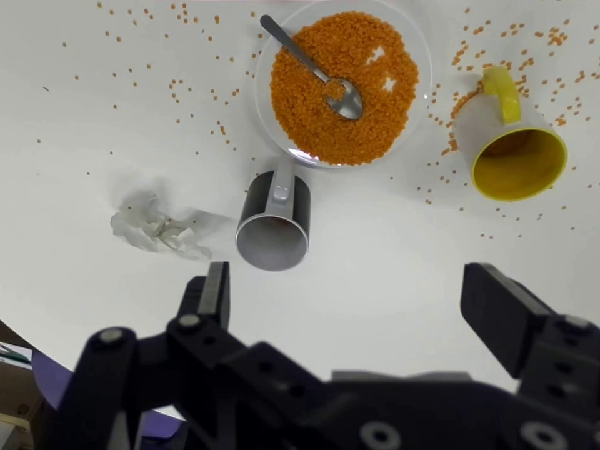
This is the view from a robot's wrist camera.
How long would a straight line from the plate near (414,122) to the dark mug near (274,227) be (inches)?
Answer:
about 8.4 in
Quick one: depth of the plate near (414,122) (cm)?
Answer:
about 48.8 cm
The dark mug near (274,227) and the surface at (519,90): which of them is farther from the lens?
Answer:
the dark mug near (274,227)
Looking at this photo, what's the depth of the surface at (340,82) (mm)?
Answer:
about 464 mm
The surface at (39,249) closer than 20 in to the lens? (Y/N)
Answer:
N
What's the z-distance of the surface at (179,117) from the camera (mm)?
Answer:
about 508 mm
